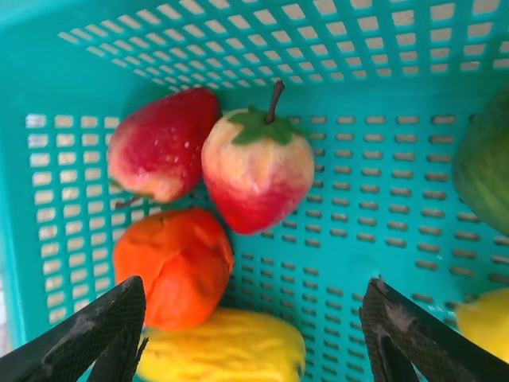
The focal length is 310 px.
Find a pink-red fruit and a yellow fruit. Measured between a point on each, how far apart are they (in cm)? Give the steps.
Pink-red fruit: at (256, 171), depth ≈ 14.0 cm
Yellow fruit: at (231, 354), depth ≈ 17.6 cm
Gap in the image plane ≈ 10.2 cm
Depth gap = 17.6 − 14.0 = 3.6 cm
Total distance = √(gap in the image plane² + depth gap²) = √(10.2² + 3.6²) = 10.8 cm
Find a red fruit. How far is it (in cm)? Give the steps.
Location: (163, 143)
Edges: (145, 194), (174, 94)
Size in pixels = √((174 − 145)² + (194 − 94)²) = 104 px
Physical size ≈ 5.9 cm
Distance from the camera = focal length × physical size ÷ size in pixels = 310 × 5.9 ÷ 104 = 17.6 cm
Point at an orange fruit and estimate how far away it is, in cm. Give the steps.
Location: (176, 267)
Edges: (115, 276), (233, 263)
Size in pixels = √((233 − 115)² + (276 − 263)²) = 119 px
Physical size ≈ 7.1 cm
Distance from the camera = focal length × physical size ÷ size in pixels = 310 × 7.1 ÷ 119 = 18.5 cm
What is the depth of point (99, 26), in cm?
12.9
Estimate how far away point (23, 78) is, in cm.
15.8
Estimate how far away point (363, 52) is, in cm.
12.4
